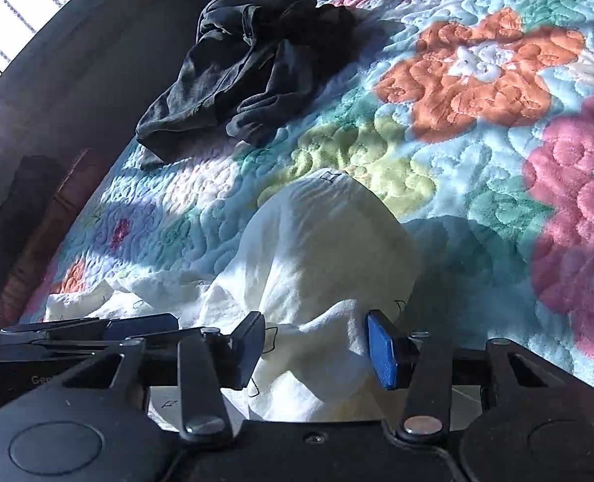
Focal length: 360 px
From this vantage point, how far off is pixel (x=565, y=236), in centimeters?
15.2 cm.
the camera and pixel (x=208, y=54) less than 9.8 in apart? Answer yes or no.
No.
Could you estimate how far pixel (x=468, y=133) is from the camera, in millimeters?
224 mm.
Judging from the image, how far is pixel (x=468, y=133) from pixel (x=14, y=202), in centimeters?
77.4 cm.
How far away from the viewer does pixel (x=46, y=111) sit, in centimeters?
75.2 cm.
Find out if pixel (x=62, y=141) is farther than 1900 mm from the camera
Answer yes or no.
No.
